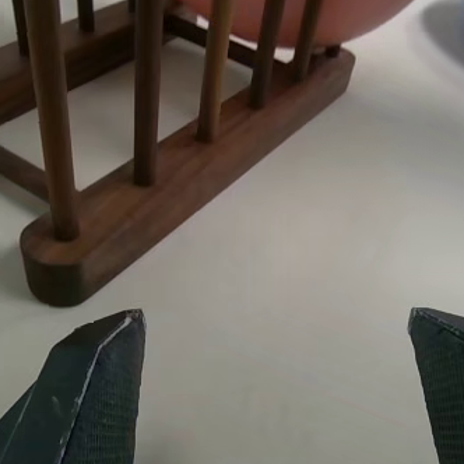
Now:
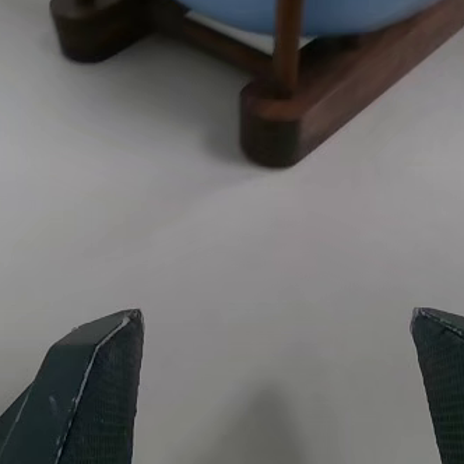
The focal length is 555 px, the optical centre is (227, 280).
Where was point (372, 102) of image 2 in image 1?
[171, 232]
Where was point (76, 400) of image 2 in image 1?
on the gripper
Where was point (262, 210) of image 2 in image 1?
[41, 353]
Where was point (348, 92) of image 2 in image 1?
[139, 229]
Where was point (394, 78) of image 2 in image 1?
[194, 209]
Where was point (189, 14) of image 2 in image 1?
out of view
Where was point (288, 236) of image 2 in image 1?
hidden
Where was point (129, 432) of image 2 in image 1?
on the gripper
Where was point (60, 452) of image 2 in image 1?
on the gripper
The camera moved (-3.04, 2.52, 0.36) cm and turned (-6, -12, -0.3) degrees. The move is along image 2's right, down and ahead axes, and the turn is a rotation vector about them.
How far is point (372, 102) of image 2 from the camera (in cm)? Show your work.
Same point in image 1: (171, 232)
Lens distortion: small
With the camera's turn undone = (171, 232) rotated by (6, 12, 0.3) degrees = (288, 172)
Parallax in x = 288 - 372 = -84 px
Pixels from centre = 288 - 227 = 61 px
Depth = (focal length × move right - pixels from centre × move ahead) / parallax = (555 × (-3.04) - 61 × 0.36) / (-84) = (-1687.2 - 21.96) / (-84) = -1709.16 / (-84) = 20.3 cm
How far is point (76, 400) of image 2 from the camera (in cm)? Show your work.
Same point in image 1: it moves with the camera, so can't triangulate
Depth by eye ≈ 6.8 cm
